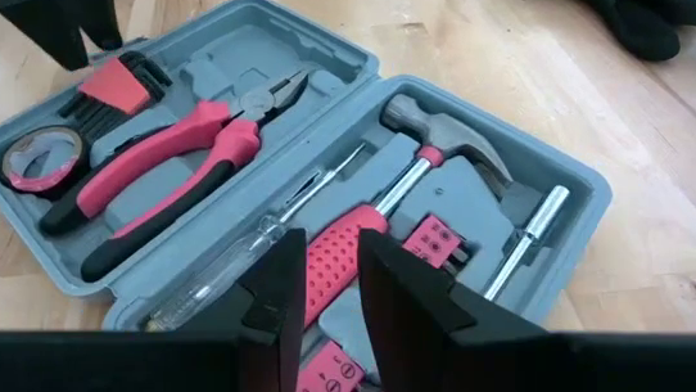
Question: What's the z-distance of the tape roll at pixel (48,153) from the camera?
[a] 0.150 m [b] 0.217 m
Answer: b

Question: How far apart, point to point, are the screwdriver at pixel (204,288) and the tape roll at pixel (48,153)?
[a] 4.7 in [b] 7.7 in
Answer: a

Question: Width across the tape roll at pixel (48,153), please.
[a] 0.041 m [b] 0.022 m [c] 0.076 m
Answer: a

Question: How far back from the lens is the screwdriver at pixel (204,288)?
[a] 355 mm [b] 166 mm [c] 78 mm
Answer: b

